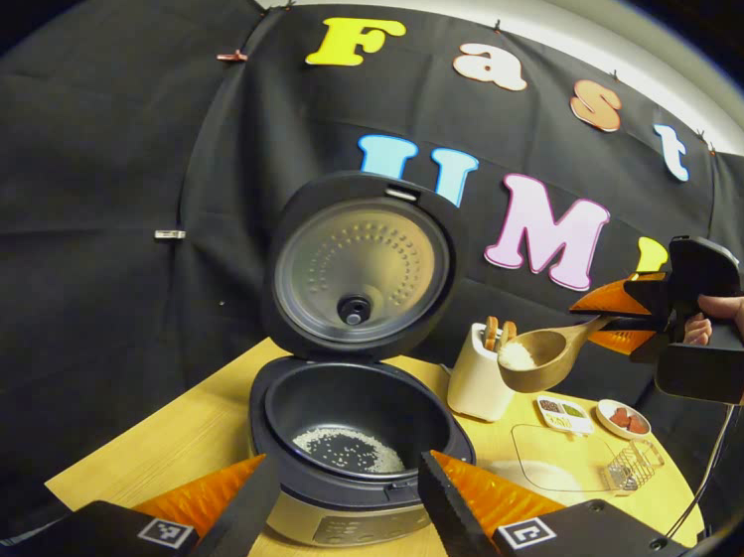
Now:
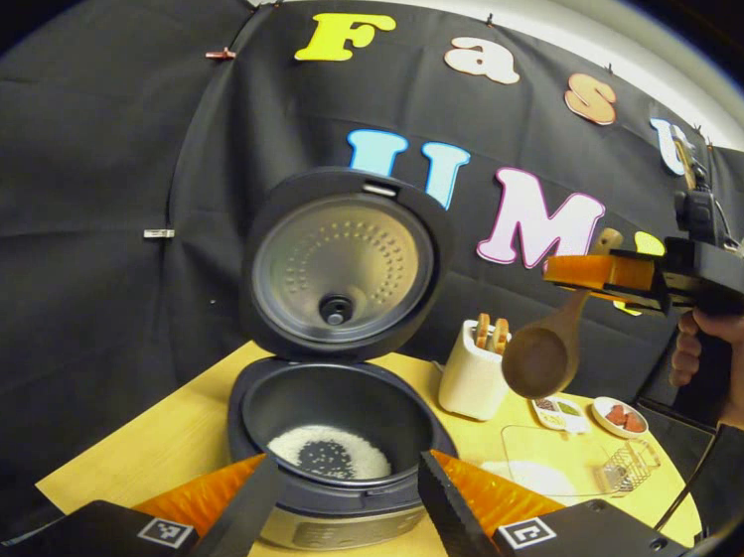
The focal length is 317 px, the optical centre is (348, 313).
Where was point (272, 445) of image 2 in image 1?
[296, 441]
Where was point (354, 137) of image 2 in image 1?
[364, 142]
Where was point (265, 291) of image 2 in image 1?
[286, 291]
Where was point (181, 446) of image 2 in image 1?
[193, 445]
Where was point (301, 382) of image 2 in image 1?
[320, 381]
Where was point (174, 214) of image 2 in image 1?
[185, 216]
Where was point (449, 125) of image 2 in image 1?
[457, 131]
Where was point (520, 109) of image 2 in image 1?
[528, 116]
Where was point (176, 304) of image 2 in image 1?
[185, 305]
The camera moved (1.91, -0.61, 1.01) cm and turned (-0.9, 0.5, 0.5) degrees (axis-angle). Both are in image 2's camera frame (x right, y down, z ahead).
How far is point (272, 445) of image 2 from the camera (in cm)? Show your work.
Same point in image 1: (296, 441)
Lens distortion: too large to triangulate
Depth by eye ≈ 35.3 cm
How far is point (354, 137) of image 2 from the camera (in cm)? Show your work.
Same point in image 1: (364, 142)
Lens distortion: too large to triangulate
Depth by eye ≈ 73.7 cm
